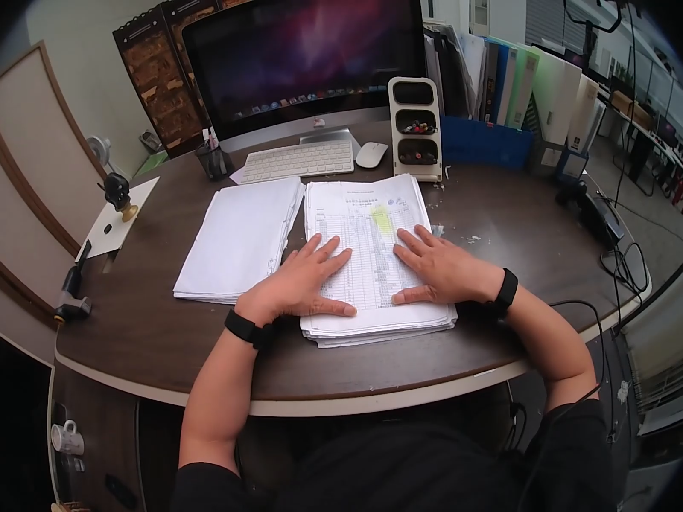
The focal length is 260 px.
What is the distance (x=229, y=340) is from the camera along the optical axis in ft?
0.915

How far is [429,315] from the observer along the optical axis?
13.33 inches

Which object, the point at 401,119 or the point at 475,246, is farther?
the point at 401,119

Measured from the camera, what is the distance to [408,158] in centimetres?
49.2

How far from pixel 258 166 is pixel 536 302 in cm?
63.6

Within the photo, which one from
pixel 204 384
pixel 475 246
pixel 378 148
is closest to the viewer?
pixel 204 384

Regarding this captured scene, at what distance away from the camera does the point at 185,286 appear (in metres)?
0.410

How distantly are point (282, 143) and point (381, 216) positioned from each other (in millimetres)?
421

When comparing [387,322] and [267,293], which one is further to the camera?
[387,322]

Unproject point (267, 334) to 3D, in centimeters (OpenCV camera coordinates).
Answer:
(-10.7, 11.4, 36.0)

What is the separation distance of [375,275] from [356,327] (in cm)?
8.8

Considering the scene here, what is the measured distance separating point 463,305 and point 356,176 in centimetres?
36.2

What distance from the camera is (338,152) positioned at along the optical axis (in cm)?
60.3

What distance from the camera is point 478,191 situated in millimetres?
514

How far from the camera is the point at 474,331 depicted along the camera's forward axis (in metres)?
0.336

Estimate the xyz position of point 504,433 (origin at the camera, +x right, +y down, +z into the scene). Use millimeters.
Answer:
(320, 339, 344)

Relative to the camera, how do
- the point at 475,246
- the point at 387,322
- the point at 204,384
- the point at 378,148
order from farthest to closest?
the point at 378,148
the point at 475,246
the point at 387,322
the point at 204,384

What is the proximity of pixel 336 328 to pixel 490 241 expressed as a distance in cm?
32.0

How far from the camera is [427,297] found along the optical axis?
34.5 cm

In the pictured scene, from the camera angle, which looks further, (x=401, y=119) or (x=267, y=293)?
(x=401, y=119)

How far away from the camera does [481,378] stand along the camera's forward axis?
1.008 feet

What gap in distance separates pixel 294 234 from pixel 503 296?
0.365 m

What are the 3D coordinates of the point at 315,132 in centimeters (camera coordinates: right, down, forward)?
(-7.5, -37.2, 72.6)
